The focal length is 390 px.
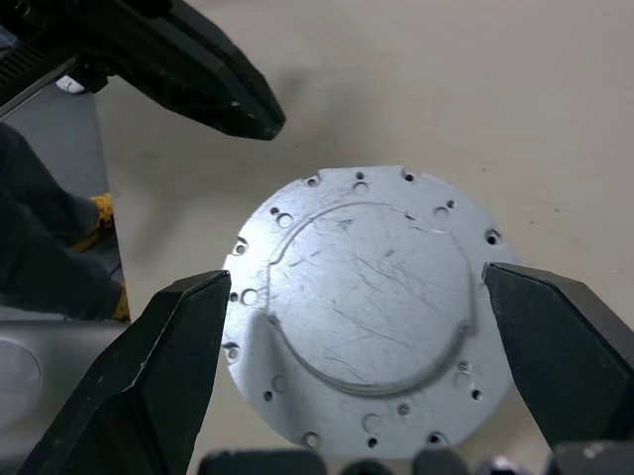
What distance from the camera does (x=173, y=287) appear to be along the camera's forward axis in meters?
0.08

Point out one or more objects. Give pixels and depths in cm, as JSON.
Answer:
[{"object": "grey lid", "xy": [361, 308], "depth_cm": 10.5}]

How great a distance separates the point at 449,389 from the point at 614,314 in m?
0.04

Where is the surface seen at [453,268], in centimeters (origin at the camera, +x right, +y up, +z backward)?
(3.8, -0.9, -10.7)

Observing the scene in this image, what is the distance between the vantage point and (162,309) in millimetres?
73

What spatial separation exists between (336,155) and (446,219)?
0.07 meters

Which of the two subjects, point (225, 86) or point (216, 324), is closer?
point (216, 324)

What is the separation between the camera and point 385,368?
0.326 ft

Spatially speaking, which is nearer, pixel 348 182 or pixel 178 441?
pixel 178 441

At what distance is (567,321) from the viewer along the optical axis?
0.07 m

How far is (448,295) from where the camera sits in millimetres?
104

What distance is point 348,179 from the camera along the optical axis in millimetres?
117

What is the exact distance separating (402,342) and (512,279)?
0.03 metres

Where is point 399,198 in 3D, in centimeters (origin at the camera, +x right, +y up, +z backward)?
(2.5, 1.1, -11.4)

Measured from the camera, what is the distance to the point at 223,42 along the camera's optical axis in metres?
0.13

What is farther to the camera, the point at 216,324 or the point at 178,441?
the point at 216,324

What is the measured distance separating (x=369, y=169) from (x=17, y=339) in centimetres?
30.3

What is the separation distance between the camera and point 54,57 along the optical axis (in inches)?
5.21
